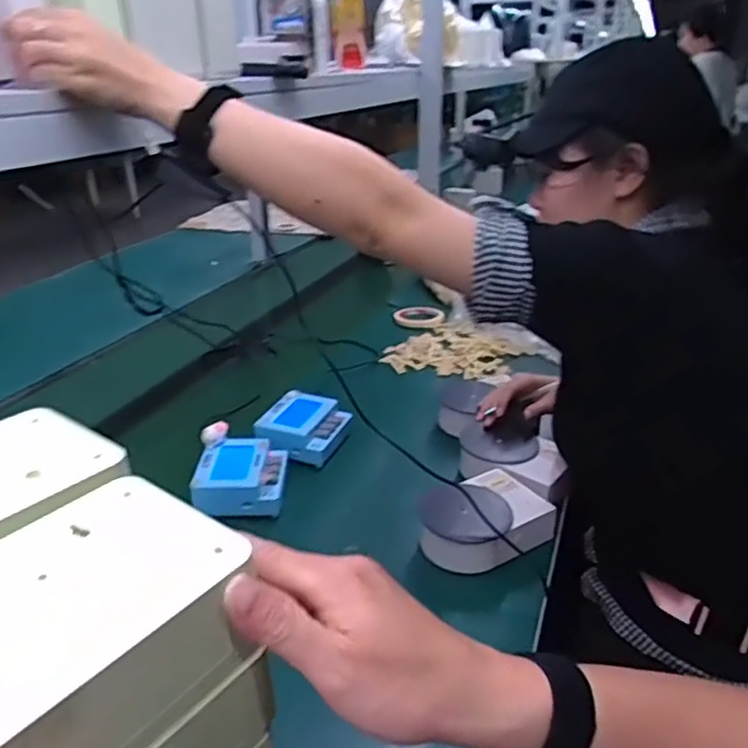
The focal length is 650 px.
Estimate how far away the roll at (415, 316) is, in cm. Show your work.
Opposite edges: (393, 317), (445, 317)
Real size ≈ 10.5 cm
Apparent size = 445 − 393 = 52 px
Depth = focal length × real size ÷ apparent size = 650 × 10.5 ÷ 52 = 131.2 cm
